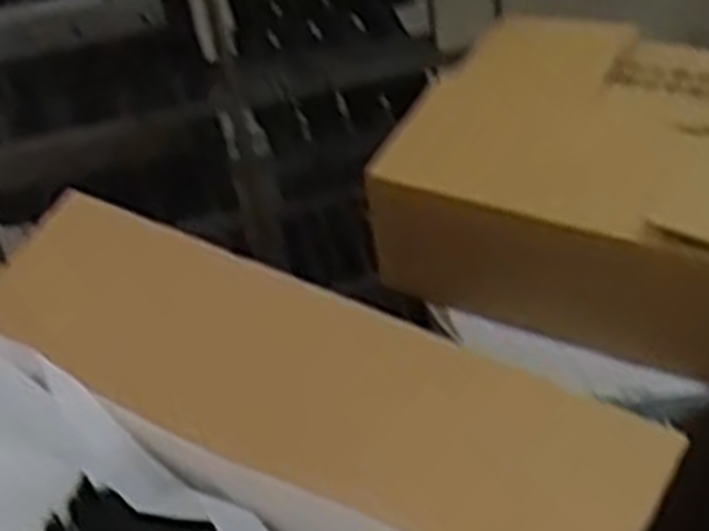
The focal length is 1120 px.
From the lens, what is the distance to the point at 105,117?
4.547 ft

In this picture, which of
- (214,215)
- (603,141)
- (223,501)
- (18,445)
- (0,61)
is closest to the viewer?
(223,501)

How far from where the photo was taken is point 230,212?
5.268 feet

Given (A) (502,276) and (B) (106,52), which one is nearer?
(A) (502,276)

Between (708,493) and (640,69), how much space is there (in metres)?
0.402

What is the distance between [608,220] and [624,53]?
0.843 ft

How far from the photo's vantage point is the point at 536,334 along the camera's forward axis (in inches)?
40.88

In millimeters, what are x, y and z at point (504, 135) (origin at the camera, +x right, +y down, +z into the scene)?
(132, -114, 986)

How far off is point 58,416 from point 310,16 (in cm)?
118.0

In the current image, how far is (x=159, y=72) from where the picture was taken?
4.489ft

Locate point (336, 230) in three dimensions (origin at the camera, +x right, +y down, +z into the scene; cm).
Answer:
(-2.7, -5.3, 168.4)

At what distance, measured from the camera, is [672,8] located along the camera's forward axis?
7.875 ft

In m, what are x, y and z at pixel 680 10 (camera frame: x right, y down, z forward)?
(0.698, -0.545, 2.385)

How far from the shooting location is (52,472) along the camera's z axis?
2.873 ft

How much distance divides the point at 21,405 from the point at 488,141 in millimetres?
445

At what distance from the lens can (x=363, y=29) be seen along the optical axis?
1941 mm

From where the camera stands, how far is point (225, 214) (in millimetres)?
1604

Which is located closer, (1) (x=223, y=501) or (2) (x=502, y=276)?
(1) (x=223, y=501)

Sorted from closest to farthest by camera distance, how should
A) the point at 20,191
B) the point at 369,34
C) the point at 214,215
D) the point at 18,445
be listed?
1. the point at 18,445
2. the point at 20,191
3. the point at 214,215
4. the point at 369,34

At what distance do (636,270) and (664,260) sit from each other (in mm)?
28

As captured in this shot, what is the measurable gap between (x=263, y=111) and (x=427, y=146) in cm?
107.5

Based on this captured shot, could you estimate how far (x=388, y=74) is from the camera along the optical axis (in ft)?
6.554

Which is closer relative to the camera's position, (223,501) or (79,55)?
(223,501)
